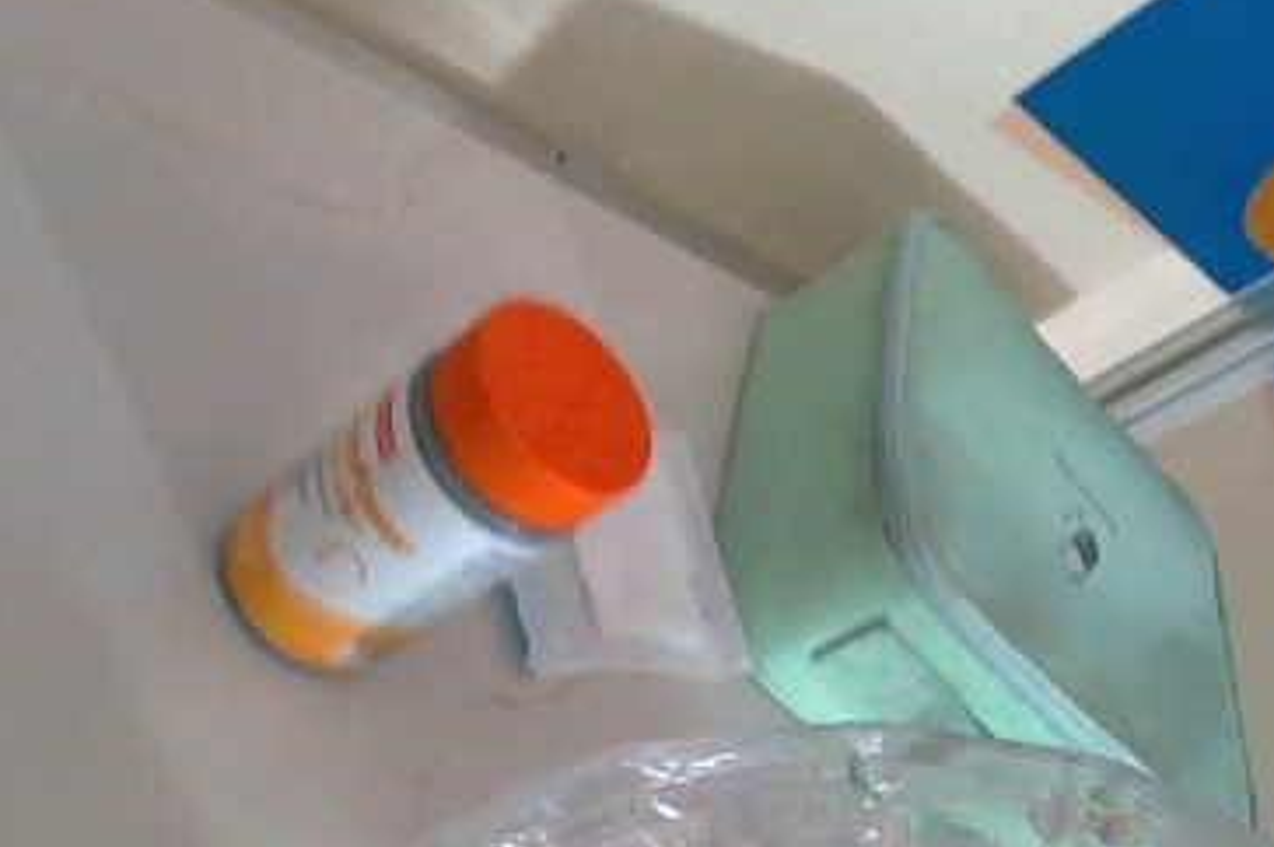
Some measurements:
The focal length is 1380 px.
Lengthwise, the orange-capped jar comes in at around 115 mm.
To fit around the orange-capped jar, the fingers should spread 48 mm.
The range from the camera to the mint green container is 476 mm.
